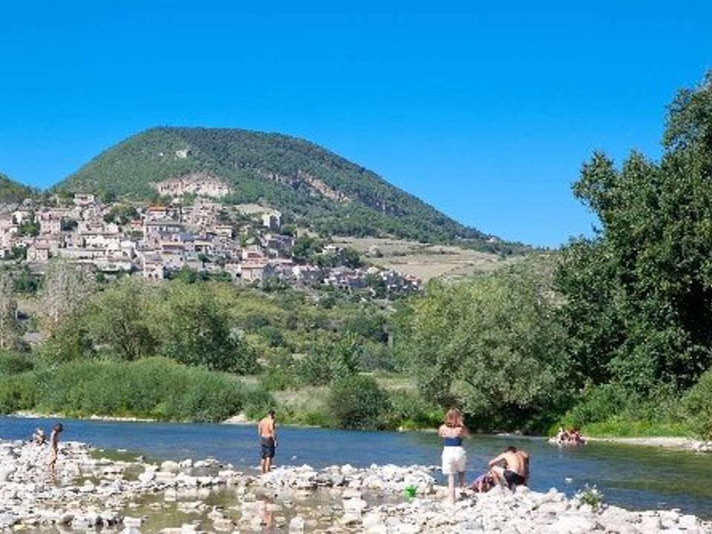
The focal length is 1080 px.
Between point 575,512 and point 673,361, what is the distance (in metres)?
34.2

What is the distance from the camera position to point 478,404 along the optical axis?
192 ft

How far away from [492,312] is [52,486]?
35824 millimetres

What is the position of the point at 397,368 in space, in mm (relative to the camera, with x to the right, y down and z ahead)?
(2607, 6345, 67000)

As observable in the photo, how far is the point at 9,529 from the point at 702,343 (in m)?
40.7

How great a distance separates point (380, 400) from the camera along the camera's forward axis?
63531 millimetres

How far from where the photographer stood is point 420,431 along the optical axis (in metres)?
61.2

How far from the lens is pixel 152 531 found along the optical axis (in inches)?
790

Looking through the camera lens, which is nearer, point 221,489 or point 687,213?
point 221,489

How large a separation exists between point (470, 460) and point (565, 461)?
12.8ft

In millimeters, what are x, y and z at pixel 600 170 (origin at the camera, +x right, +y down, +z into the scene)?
(13311, -5231, 58656)

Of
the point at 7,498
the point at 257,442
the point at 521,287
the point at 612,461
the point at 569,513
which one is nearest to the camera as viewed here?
the point at 569,513

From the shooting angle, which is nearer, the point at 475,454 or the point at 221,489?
the point at 221,489

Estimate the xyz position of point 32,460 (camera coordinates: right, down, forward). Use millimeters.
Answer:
(-10249, 6140, 34094)

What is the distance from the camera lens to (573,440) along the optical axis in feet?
160

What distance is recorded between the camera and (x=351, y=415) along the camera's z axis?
63.3m

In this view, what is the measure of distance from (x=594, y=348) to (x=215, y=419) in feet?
81.0

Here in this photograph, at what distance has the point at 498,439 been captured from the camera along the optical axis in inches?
2057

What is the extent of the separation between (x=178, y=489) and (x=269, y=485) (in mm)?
2492

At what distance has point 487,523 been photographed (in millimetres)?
19766

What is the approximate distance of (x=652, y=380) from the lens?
5344 cm

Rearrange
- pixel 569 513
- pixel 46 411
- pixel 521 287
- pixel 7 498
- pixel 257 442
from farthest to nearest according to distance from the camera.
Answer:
pixel 46 411, pixel 521 287, pixel 257 442, pixel 7 498, pixel 569 513

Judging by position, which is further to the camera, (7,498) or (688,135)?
(688,135)
